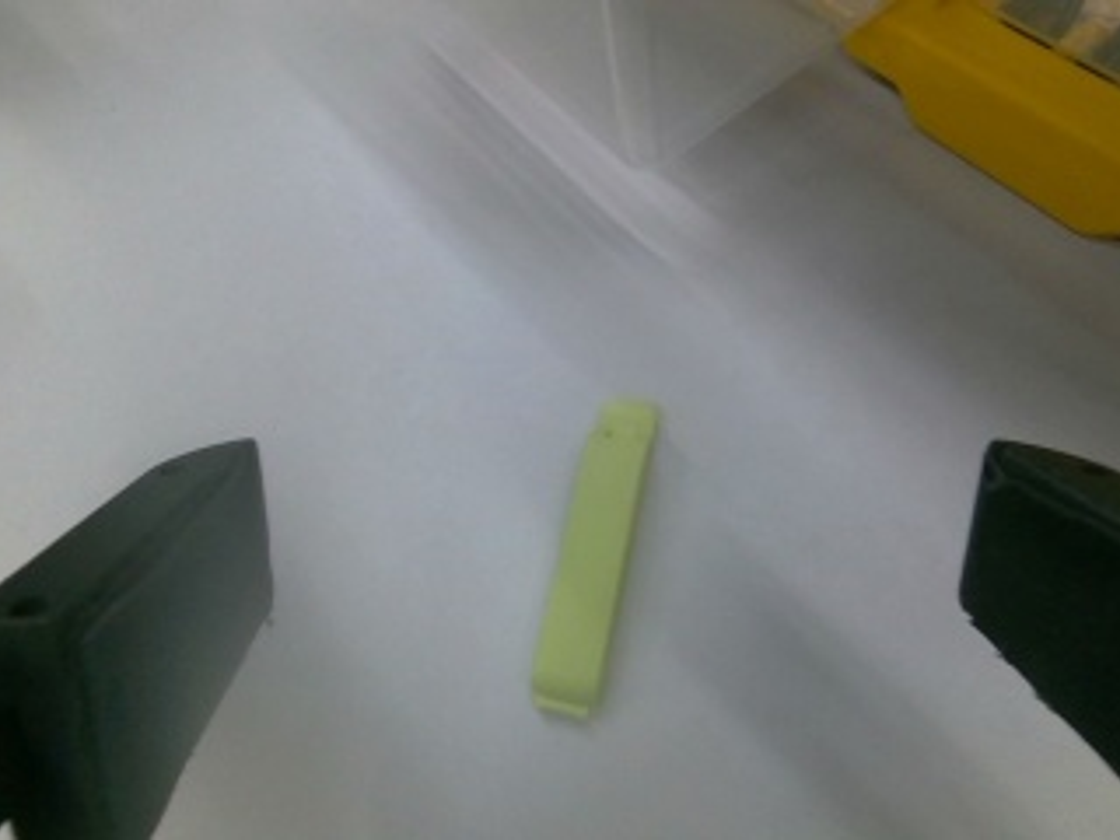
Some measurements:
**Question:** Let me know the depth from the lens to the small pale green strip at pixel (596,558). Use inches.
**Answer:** 6.1 in.

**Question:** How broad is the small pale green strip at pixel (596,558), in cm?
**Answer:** 1.4 cm.

